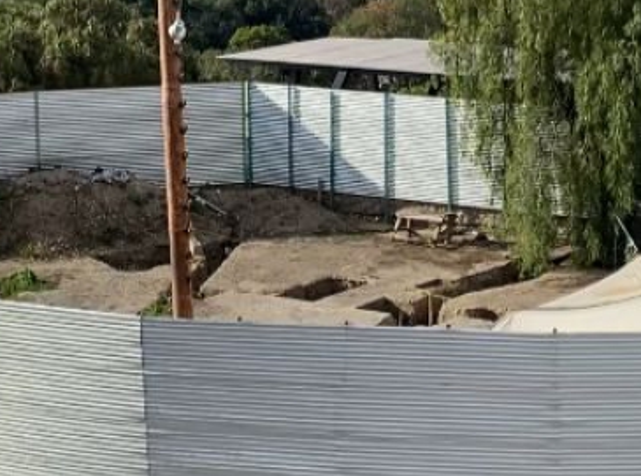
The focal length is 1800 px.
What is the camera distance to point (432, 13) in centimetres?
5690

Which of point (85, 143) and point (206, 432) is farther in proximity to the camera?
point (85, 143)

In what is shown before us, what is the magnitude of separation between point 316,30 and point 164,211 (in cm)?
4260

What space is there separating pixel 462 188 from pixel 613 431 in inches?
559

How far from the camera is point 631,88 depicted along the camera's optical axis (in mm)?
24664

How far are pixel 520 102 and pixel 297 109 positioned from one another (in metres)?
5.40

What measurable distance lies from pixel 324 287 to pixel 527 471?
11.4 meters

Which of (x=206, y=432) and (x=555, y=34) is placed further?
(x=555, y=34)

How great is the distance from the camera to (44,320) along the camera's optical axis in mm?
15650

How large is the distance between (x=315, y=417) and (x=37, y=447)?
2.68m

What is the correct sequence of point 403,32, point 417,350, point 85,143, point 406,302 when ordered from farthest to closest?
point 403,32
point 85,143
point 406,302
point 417,350

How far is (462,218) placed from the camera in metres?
28.8

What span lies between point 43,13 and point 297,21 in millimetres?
31541

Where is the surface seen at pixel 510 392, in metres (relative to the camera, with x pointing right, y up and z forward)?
(1.55, -1.26, 14.63)

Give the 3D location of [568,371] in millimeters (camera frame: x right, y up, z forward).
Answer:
(2014, -1087, 14573)

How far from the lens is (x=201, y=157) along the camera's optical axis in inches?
1214

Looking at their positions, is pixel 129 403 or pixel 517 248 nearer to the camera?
pixel 129 403

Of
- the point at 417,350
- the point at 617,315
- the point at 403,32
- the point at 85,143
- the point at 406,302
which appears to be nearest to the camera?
the point at 417,350

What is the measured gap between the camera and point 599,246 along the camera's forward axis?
25508mm

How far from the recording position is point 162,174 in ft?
101

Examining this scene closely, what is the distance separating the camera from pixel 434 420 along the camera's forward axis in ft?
48.4

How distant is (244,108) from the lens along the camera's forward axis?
30.7 meters

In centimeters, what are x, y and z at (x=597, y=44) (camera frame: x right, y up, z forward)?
(387, 270, 2485)
